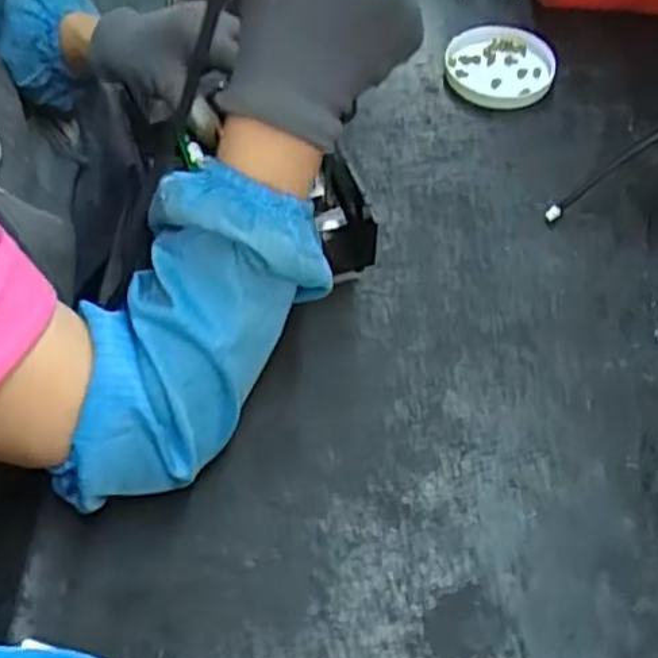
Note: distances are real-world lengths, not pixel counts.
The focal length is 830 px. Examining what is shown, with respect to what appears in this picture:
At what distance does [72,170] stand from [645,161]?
52.0cm

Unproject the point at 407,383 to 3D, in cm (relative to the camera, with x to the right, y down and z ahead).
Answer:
(5.5, 3.8, 58.5)

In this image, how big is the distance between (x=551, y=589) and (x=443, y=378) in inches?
6.27

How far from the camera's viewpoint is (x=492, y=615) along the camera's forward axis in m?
0.487

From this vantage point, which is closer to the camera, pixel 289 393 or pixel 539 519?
pixel 539 519

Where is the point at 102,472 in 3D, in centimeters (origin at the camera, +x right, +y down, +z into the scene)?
(-12.4, 7.8, 46.6)

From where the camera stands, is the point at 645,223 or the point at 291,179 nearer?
the point at 291,179

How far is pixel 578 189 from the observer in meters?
0.677

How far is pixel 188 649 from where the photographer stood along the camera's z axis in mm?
485

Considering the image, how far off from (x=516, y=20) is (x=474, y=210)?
0.928ft

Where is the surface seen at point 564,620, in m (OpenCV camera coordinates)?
(0.137, 0.170, 0.486)

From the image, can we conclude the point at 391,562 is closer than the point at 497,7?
Yes

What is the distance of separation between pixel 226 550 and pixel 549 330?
11.02 inches

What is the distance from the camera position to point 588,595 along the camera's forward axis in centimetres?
49.3

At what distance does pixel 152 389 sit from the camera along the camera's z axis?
1.497 feet

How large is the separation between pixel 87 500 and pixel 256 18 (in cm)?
28.2

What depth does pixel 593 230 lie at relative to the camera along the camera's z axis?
0.659 meters

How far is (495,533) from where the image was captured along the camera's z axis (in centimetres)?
52.2

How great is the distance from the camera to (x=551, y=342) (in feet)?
1.987

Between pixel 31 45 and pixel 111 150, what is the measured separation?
13.5cm

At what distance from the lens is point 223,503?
528 mm

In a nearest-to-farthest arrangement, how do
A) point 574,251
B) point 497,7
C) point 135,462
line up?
1. point 135,462
2. point 574,251
3. point 497,7

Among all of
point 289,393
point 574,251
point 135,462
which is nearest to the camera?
point 135,462
